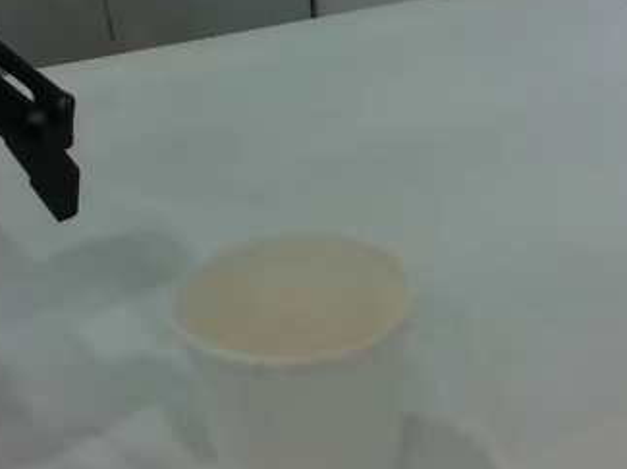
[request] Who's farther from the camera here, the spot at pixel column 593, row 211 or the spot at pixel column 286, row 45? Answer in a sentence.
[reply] Of the spot at pixel column 593, row 211 and the spot at pixel column 286, row 45, the one with the larger depth is the spot at pixel column 286, row 45.
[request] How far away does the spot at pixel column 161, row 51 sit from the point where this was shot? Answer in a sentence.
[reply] From the viewpoint of this photo, the spot at pixel column 161, row 51 is 0.779 meters away.
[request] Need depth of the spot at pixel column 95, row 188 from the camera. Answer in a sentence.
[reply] From the viewpoint of this photo, the spot at pixel column 95, row 188 is 0.614 meters away.
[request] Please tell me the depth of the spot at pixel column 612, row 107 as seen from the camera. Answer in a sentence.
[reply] The scene depth at the spot at pixel column 612, row 107 is 0.659 meters.
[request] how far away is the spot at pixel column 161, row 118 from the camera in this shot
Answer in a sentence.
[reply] The camera is separated from the spot at pixel column 161, row 118 by 0.686 meters.
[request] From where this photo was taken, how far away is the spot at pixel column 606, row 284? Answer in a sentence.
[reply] The range from the camera to the spot at pixel column 606, row 284 is 0.504 meters.
